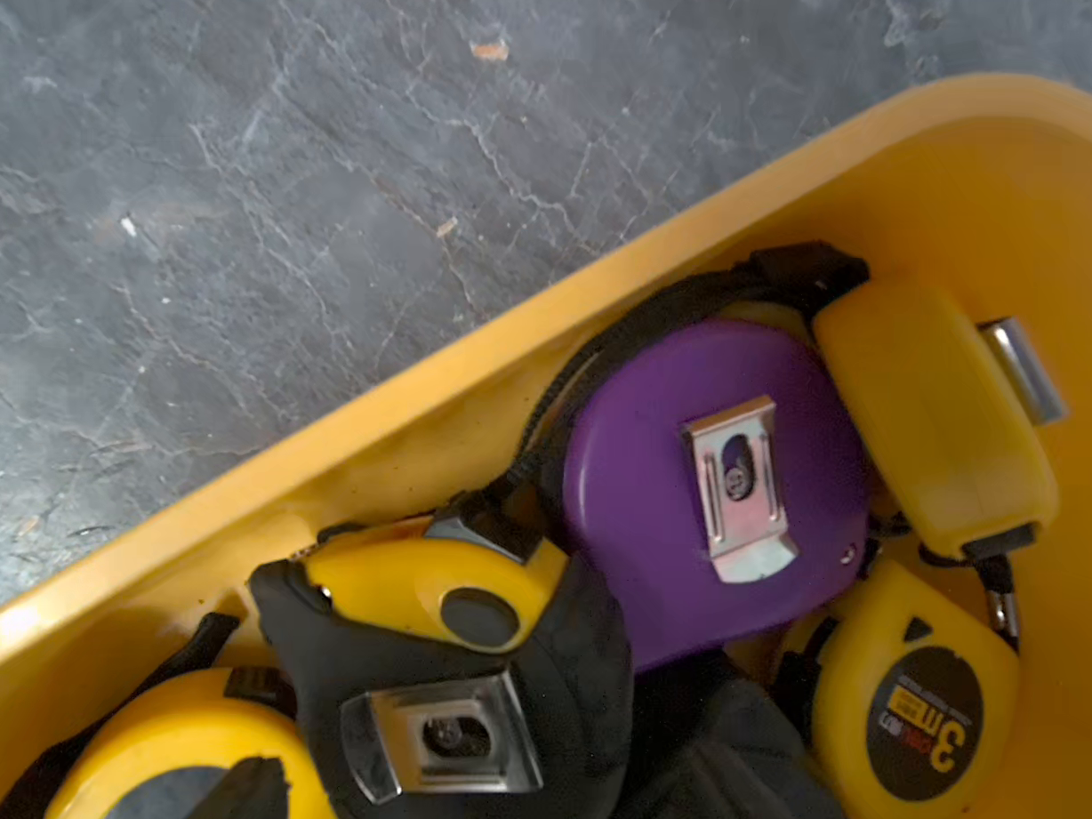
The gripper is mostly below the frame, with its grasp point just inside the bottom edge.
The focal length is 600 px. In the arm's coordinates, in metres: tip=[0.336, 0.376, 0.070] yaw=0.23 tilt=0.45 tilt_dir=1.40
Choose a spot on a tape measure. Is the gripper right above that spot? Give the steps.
Tape measure: pixel (898, 676)
Spot straight below the gripper: (471, 763)
Error right in the picture ≈ 0.104 m
Error up in the picture ≈ 0.003 m
Picture right, in the arm's axes = (cos(yaw), sin(yaw)) = (cos(0.23), sin(0.23)) = (0.974, 0.228)
Picture up, in the arm's axes = (-sin(yaw), cos(yaw)) = (-0.228, 0.974)
Move = error right * picture right + error up * picture up = 0.104 * (0.974, 0.228) + 0.003 * (-0.228, 0.974) = (0.101, 0.027) m
Target = tip + move = (0.336, 0.376) + (0.101, 0.027) = (0.437, 0.403) m
Length of the move = sqrt(0.101^2 + 0.027^2) = 0.105 m
Lined up (within 0.02 m)? 0.105 >= 0.02, so no
